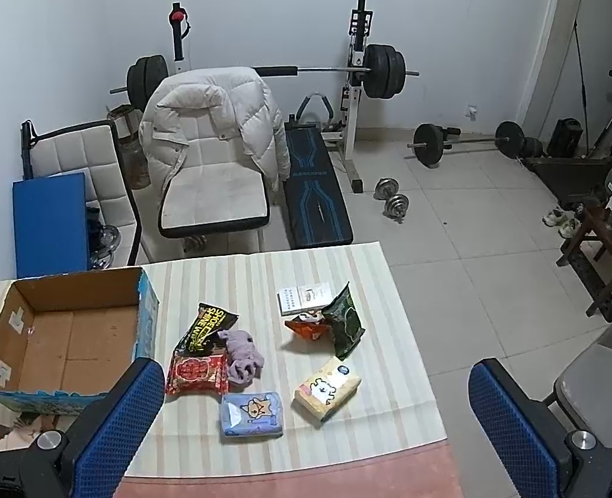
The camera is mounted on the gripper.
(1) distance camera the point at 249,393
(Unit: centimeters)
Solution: About 56.9 centimeters
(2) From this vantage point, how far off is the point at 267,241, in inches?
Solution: About 72.0 inches
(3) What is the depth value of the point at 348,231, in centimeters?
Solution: About 176.8 centimeters
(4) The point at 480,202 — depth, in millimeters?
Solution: About 2138 millimeters
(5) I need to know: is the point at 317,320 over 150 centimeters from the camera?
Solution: No
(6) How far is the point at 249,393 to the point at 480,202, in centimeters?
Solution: About 205.7 centimeters
